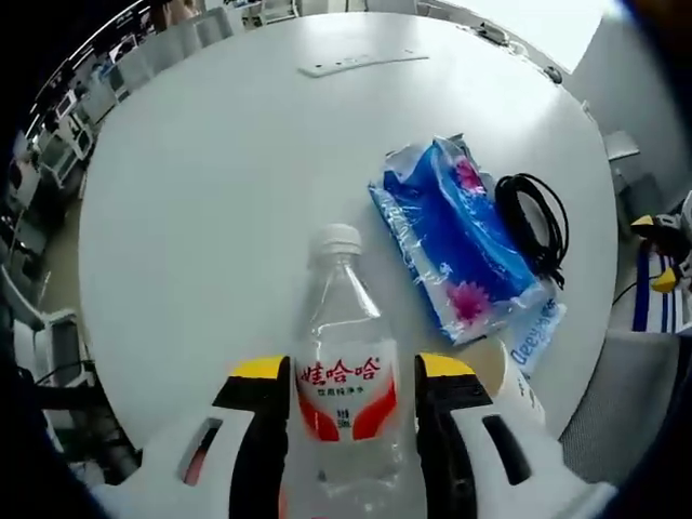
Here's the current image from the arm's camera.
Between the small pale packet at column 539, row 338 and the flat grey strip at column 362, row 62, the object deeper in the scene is the flat grey strip.
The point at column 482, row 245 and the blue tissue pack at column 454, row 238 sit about 0.020 meters from each other.
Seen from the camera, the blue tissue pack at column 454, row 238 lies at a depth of 0.141 meters.
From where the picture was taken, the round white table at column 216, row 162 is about 0.191 meters away.
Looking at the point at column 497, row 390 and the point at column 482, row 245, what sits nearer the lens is the point at column 497, row 390.
